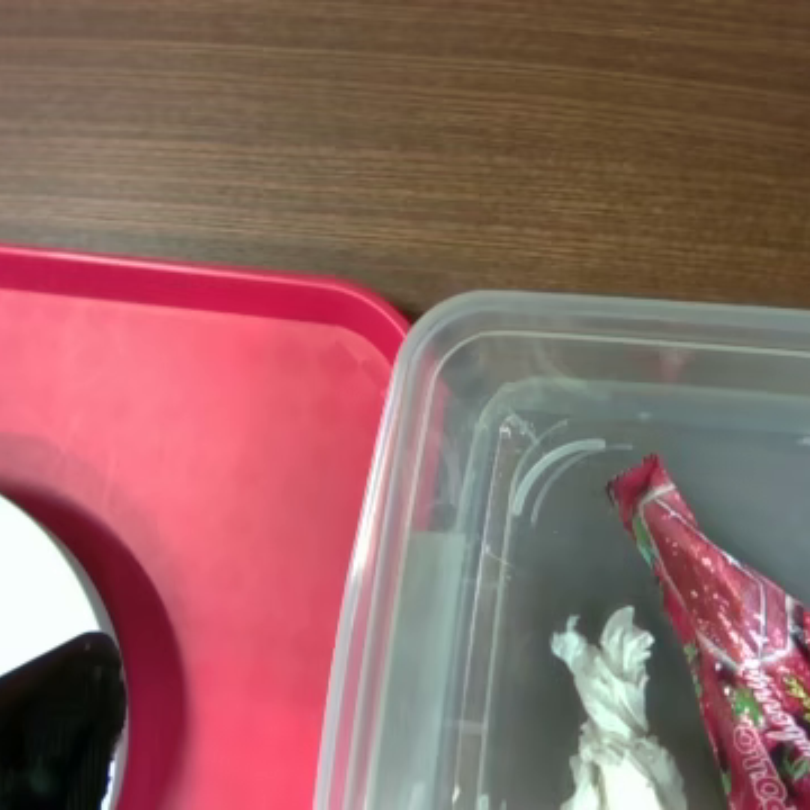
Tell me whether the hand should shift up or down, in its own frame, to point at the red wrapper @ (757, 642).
down
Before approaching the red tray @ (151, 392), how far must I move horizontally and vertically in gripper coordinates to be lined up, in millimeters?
left: 121 mm, down: 38 mm
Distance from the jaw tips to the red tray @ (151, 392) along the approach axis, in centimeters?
17.6 cm
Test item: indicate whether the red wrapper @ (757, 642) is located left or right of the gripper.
right
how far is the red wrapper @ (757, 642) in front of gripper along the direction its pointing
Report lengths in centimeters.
9.3 cm
